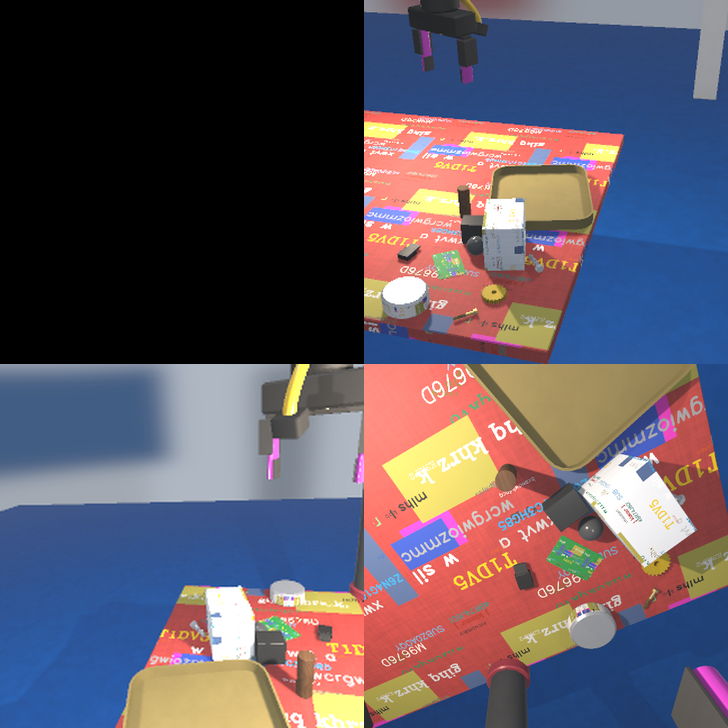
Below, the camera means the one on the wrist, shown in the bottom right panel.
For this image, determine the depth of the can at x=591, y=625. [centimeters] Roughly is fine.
48cm

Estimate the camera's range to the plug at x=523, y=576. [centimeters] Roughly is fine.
45cm

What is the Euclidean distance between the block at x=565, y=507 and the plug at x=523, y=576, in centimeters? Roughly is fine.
15cm

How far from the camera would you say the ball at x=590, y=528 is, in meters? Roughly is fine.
0.40m

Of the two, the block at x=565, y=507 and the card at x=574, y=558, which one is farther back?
The card

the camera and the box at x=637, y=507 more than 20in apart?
No

